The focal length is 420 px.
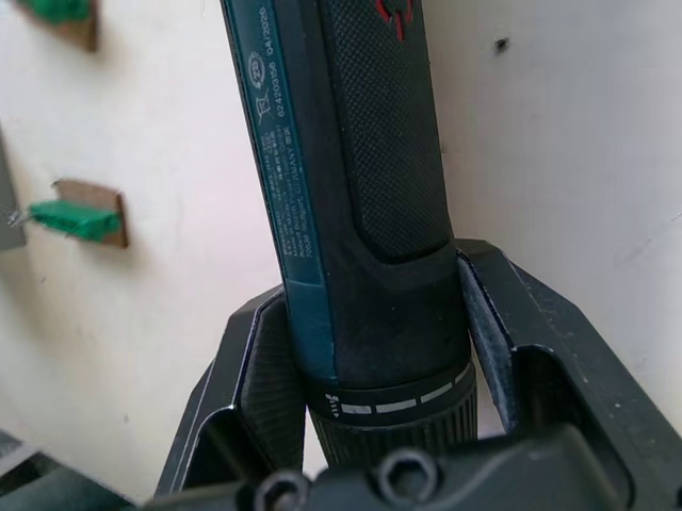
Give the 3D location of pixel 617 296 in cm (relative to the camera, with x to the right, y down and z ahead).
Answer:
(6.7, 1.1, 10.0)

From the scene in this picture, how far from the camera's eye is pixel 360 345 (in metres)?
0.074

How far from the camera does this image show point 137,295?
0.190 metres

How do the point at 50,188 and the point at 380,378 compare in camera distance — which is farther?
the point at 50,188

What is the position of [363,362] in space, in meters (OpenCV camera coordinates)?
(0.004, 0.019, 0.074)

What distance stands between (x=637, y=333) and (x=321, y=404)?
0.262 feet

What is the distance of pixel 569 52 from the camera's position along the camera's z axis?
8.6cm

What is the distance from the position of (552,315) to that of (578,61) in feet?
0.189

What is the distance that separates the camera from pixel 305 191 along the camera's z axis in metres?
0.069

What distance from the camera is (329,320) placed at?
74mm

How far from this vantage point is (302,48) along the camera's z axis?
63mm

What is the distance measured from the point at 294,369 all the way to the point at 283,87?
0.052m

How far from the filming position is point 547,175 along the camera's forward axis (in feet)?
0.316

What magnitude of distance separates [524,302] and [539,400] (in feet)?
0.049

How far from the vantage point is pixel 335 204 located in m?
0.068

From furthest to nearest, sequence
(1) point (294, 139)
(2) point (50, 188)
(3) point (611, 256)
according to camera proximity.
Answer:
(2) point (50, 188), (3) point (611, 256), (1) point (294, 139)

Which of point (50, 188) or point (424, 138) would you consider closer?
point (424, 138)

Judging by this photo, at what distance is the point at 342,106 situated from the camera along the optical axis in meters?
0.065

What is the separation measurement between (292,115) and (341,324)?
0.117ft

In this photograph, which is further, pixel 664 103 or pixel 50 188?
pixel 50 188

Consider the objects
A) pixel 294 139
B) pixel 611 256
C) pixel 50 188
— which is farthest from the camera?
pixel 50 188

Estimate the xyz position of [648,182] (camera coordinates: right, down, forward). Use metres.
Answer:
(0.067, -0.015, 0.089)

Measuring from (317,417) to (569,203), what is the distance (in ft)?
0.245
